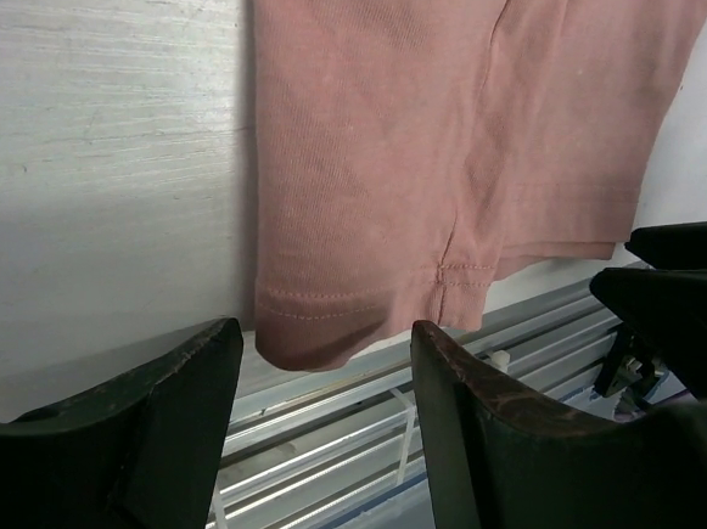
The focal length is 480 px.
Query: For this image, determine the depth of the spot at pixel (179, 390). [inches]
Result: 4 inches
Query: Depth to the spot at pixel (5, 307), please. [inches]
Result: 4 inches
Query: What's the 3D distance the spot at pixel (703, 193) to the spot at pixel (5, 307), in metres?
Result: 0.37 metres
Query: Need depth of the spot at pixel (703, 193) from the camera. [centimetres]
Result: 31 centimetres
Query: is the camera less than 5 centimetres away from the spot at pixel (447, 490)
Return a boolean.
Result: False
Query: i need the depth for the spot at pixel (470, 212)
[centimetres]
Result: 17 centimetres
